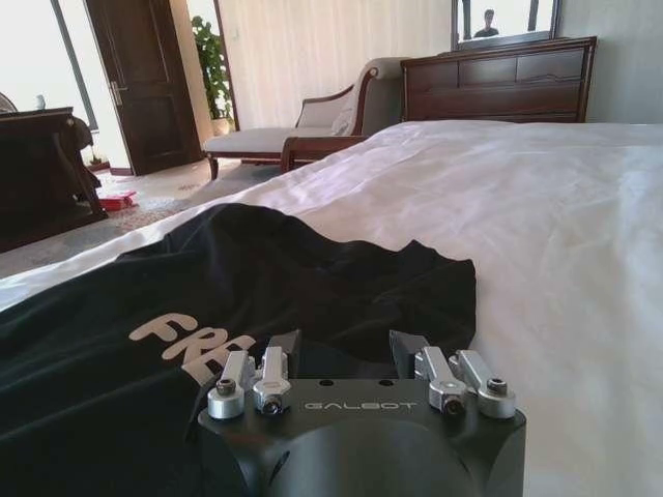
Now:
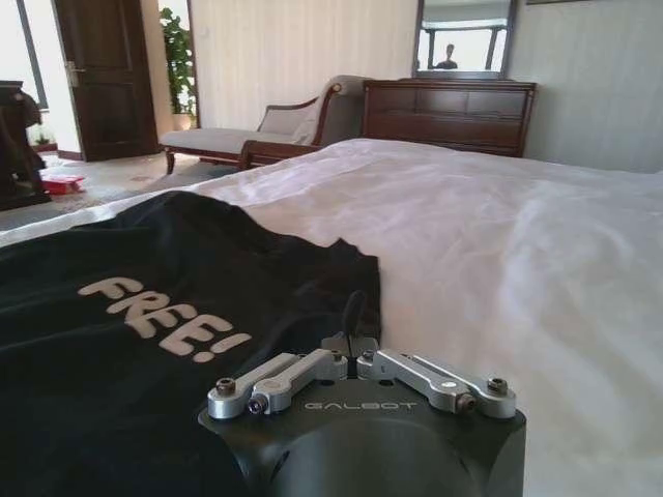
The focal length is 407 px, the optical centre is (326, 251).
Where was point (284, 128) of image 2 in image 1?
[322, 121]
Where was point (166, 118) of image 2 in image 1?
[206, 125]
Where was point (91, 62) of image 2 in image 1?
[132, 80]
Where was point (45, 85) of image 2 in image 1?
[93, 107]
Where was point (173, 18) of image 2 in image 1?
[204, 25]
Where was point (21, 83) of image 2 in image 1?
[71, 108]
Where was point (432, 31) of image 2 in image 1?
[467, 1]
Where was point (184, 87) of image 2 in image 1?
[221, 92]
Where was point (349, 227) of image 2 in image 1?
[419, 225]
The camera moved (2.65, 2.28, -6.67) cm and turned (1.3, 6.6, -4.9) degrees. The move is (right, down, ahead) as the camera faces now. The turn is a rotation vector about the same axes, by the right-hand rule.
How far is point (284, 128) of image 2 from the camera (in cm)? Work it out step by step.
In image 1: (322, 121)
Lens distortion: small
Without the rotation = (322, 121) rotated by (-1.3, -6.6, 4.9) degrees = (286, 128)
Parallax in x = 286 − 284 = 2 px, too small to triangulate
Depth by eye ≈ 380.2 cm
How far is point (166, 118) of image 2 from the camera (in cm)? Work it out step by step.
In image 1: (206, 125)
Lens distortion: small
Without the rotation = (206, 125) rotated by (-1.3, -6.6, 4.9) degrees = (166, 118)
Parallax in x = 166 − 166 = 0 px, too small to triangulate
Depth by eye ≈ 500.1 cm
